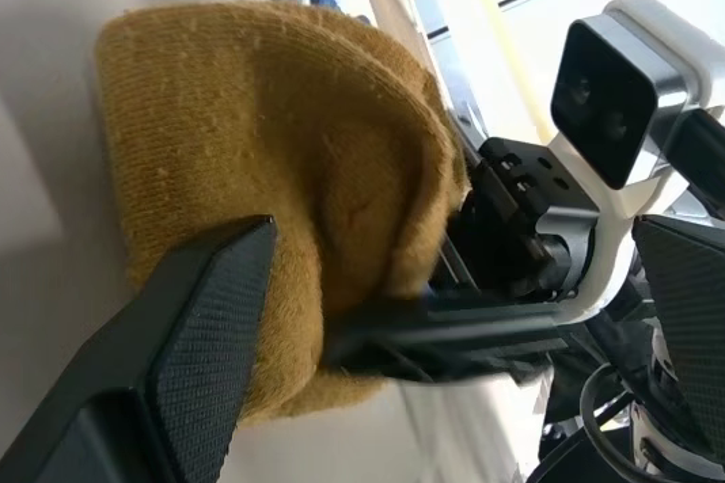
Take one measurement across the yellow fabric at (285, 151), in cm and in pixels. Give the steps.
True size ≈ 9.1 cm
Edge pixels: (262, 3), (325, 407)
Apparent size = √((325 - 262)² + (407 - 3)²) = 409 px
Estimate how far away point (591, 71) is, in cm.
15.3
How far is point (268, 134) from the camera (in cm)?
10.7
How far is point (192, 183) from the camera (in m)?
0.096
